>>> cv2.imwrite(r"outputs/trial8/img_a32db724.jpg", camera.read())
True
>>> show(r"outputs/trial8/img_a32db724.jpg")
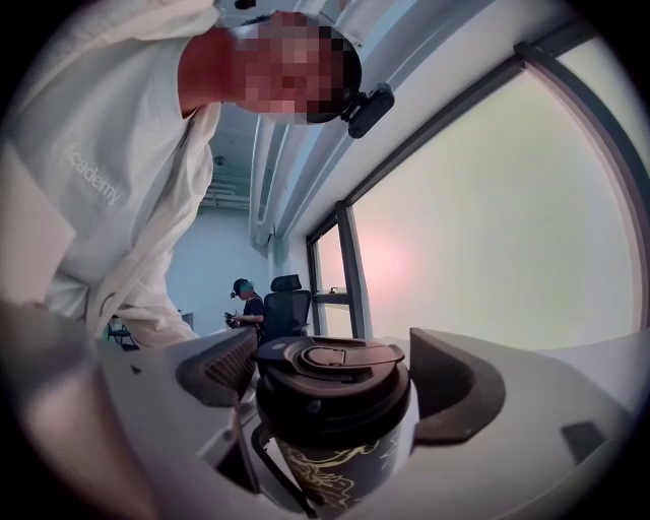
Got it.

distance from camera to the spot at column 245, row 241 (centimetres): 279
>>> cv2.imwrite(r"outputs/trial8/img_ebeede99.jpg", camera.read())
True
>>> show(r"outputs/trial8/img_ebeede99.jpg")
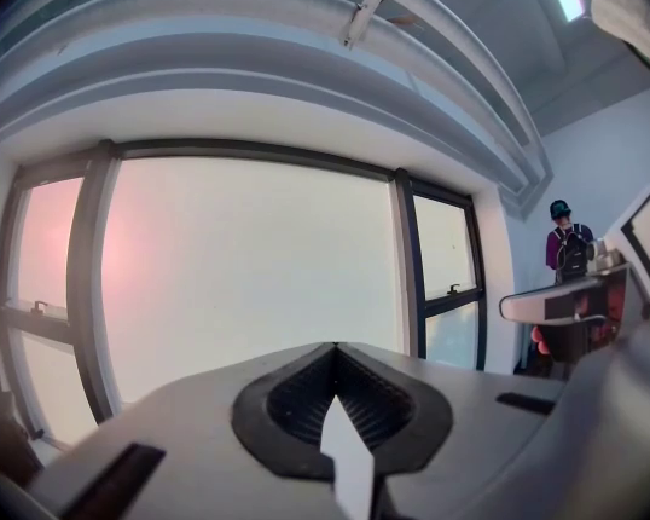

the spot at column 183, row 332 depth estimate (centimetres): 66
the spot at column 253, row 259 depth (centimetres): 80
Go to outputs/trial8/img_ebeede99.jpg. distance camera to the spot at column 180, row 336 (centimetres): 65
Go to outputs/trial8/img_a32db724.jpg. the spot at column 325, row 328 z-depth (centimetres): 188
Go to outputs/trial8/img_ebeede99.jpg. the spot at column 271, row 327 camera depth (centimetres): 79
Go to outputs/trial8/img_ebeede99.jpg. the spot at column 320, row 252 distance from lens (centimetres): 92
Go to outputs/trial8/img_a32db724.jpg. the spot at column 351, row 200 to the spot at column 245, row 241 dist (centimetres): 229
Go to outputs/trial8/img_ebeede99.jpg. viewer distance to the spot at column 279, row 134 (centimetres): 74
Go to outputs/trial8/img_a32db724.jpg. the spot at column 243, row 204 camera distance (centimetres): 264
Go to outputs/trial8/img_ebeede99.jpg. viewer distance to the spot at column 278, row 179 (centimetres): 88
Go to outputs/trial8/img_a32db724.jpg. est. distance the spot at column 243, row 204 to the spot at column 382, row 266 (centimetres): 274
